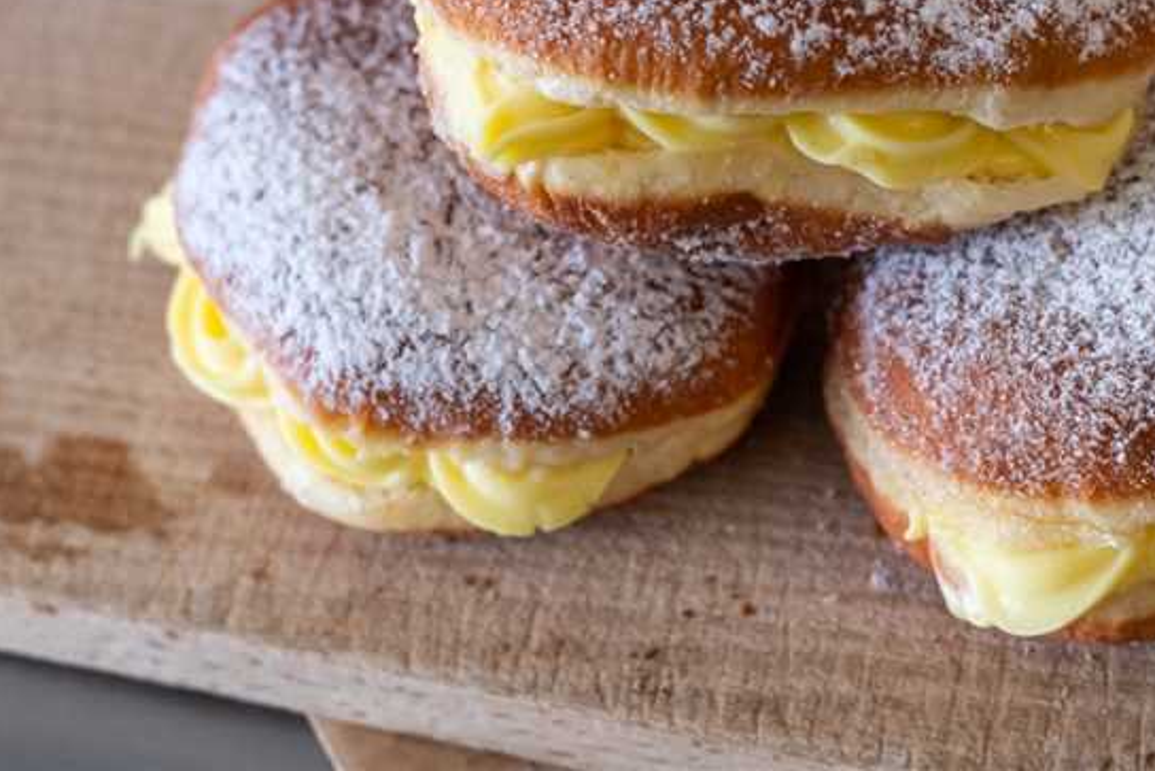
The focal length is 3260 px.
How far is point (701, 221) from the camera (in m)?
0.461
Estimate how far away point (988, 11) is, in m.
0.452
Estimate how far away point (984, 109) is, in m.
0.452
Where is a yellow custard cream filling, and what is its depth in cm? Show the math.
Pixel: (818, 139)
Edge pixels: (442, 100), (1117, 158)
Size in the image = √((1117 − 442)² + (158 − 100)²) = 677 px
Actual size ≈ 9.5 cm
Depth = focal length × actual size ÷ size in the image = 3260 × 9.5 ÷ 677 = 45.7 cm
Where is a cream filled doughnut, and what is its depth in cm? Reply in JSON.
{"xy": [776, 11], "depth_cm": 44.5}
